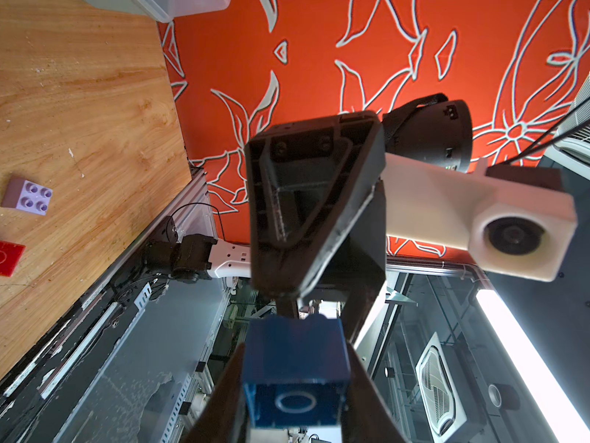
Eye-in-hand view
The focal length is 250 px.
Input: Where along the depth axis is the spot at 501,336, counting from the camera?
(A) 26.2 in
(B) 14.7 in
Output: (A) 26.2 in
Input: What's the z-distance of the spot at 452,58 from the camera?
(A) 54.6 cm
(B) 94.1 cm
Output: (A) 54.6 cm
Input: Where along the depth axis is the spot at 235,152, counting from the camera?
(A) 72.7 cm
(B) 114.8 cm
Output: (A) 72.7 cm
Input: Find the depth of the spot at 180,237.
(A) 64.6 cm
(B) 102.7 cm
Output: (A) 64.6 cm
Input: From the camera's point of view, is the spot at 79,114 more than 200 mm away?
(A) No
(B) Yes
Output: (B) Yes
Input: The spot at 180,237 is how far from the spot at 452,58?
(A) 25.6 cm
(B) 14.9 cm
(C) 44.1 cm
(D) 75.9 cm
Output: (D) 75.9 cm
